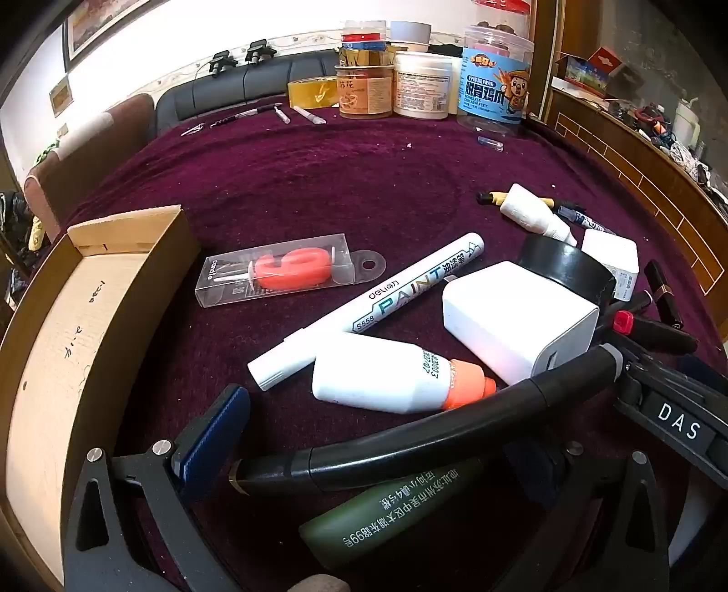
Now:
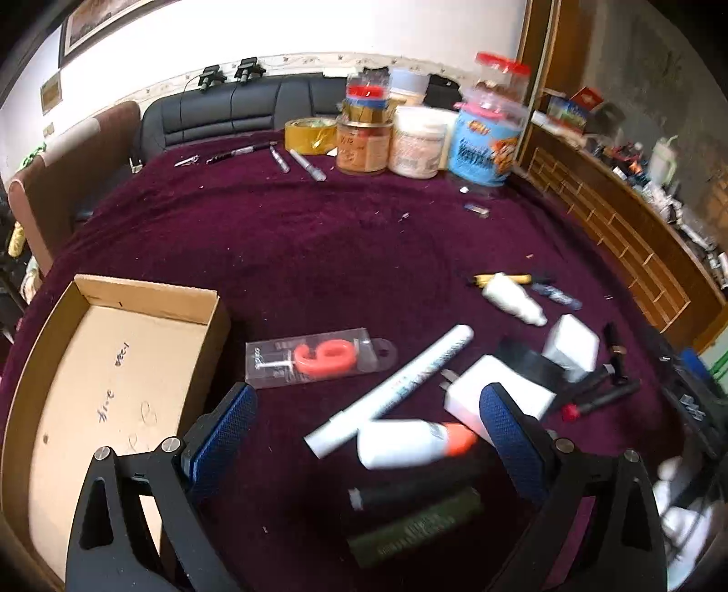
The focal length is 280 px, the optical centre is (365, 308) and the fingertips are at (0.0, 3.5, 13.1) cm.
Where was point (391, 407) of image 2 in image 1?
[368, 323]
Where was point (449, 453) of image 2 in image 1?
[448, 406]
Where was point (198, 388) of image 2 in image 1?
[145, 304]
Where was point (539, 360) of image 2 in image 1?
[577, 259]
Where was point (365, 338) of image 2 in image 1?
[343, 246]
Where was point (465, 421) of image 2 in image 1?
[472, 347]
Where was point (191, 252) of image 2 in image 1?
[179, 196]
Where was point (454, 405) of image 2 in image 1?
[455, 317]
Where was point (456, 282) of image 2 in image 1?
[466, 201]
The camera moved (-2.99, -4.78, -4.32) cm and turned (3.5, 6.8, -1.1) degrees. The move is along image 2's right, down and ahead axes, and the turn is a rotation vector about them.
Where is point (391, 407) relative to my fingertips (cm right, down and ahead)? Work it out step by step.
Same point in image 1: (368, 323)
Lens distortion: small
With the camera's turn undone = (368, 323) rotated by (-3.5, -6.8, 1.1) degrees = (334, 340)
Parallax in y = 340 - 407 = -67 px
Pixels from centre = 340 - 308 = 32 px
Depth = (focal length · move down - pixels from centre · move ahead) / parallax = (280 · (-4.78) - 32 · (-4.32)) / (-67) = (-1338.4 - (-138.24)) / (-67) = -1200.16 / (-67) = 17.9 cm
Right of the camera ≈ 1.8 cm
Down from the camera ≈ 6.6 cm
From the fingertips = (right, down, depth) - fingertips = (1.8, 6.6, 17.9) - (0.0, 3.5, 13.1) = (1.8, 3.1, 4.8) cm
Between the fingers? no
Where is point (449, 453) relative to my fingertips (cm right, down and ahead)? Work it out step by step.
Same point in image 1: (448, 406)
Lens distortion: too large to triangulate
Estimated depth ≈ 14.9 cm
Right of the camera ≈ 5.2 cm
Down from the camera ≈ 8.9 cm
From the fingertips = (right, down, depth) - fingertips = (5.2, 8.9, 14.9) - (0.0, 3.5, 13.1) = (5.2, 5.4, 1.8) cm
Between the fingers? no
